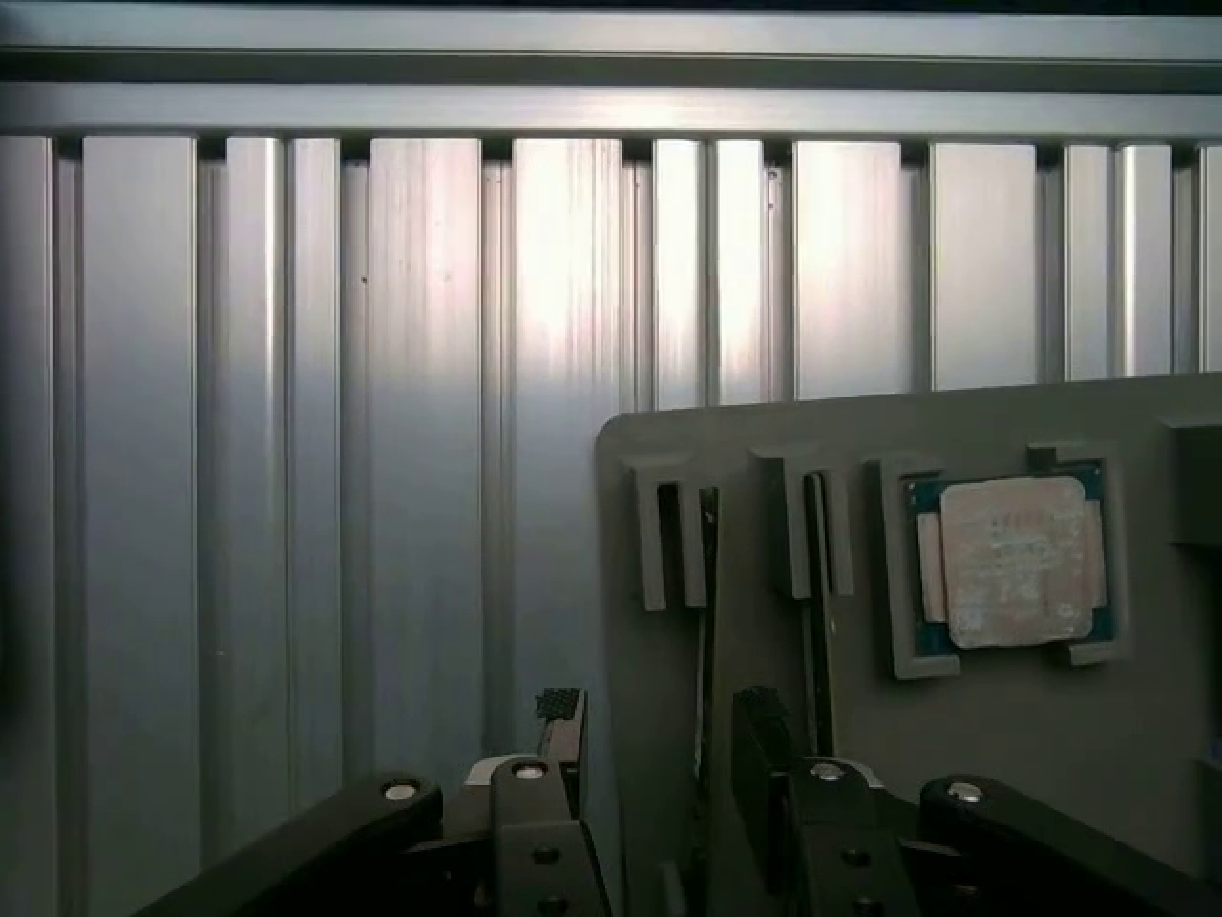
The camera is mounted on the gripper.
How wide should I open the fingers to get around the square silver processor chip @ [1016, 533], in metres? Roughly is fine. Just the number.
0.04
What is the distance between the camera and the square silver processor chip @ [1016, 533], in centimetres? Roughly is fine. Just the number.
19
